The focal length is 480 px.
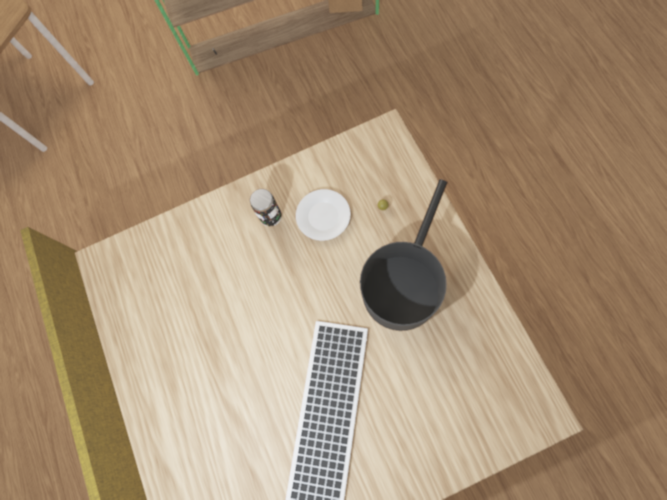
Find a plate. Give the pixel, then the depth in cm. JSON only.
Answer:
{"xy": [323, 214], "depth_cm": 130.0}

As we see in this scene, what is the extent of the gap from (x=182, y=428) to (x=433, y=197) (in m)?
0.825

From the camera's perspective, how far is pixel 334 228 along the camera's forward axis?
1281mm

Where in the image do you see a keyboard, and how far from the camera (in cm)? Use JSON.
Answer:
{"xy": [328, 413], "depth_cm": 114.1}

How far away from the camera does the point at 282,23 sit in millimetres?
2269

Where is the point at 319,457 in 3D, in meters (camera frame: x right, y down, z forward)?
(-0.032, 0.481, 1.115)

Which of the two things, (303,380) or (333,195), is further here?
(333,195)

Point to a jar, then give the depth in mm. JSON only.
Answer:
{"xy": [265, 207], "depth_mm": 1192}

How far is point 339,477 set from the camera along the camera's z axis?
109.6 centimetres

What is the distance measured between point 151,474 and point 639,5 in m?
2.619

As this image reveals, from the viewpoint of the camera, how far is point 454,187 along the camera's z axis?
6.454 ft

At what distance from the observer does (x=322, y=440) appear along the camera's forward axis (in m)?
1.125

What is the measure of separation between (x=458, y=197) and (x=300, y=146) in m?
0.699

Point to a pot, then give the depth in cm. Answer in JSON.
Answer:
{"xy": [405, 278], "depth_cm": 123.0}

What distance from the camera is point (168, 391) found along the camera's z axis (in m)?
1.201

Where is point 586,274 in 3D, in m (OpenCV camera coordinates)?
(0.955, 0.093, 1.822)

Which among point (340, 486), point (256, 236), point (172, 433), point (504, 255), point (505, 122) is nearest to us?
point (340, 486)

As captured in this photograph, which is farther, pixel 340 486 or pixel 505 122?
pixel 505 122

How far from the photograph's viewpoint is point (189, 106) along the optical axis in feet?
7.179

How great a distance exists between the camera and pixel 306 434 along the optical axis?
112.9cm

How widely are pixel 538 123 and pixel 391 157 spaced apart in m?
1.012
